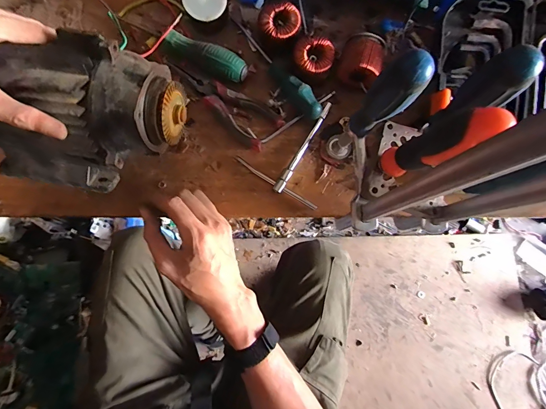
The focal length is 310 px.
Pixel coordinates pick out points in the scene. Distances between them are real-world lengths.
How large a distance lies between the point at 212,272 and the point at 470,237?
107.7 cm

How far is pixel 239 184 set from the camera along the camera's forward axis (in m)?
0.382

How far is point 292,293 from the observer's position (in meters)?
0.534

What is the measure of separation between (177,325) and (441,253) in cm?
91.4

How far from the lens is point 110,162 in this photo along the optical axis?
293 mm

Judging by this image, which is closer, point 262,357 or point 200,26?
point 262,357

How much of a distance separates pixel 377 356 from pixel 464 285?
1.241 feet

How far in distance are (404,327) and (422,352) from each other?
0.088m

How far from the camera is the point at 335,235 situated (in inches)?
43.64

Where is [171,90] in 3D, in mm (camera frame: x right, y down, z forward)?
(-92, -104, 286)

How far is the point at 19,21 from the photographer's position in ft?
0.853

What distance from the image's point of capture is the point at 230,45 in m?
0.412

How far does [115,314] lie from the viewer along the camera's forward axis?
510 millimetres

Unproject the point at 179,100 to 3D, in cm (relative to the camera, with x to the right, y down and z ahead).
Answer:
(-9.0, -10.0, 30.2)

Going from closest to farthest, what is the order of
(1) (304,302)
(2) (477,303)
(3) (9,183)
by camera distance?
1. (3) (9,183)
2. (1) (304,302)
3. (2) (477,303)

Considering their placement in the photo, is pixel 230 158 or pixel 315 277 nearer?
pixel 230 158

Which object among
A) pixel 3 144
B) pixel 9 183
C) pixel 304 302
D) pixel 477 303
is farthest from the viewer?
pixel 477 303

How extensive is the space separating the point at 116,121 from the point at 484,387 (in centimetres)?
124.8

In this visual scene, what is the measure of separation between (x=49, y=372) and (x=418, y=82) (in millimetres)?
768

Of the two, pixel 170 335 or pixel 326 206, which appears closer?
pixel 326 206

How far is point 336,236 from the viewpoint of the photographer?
43.50 inches

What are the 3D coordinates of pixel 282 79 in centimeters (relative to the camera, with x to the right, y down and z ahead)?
(1.2, -15.1, 37.9)

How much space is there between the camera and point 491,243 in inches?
42.93
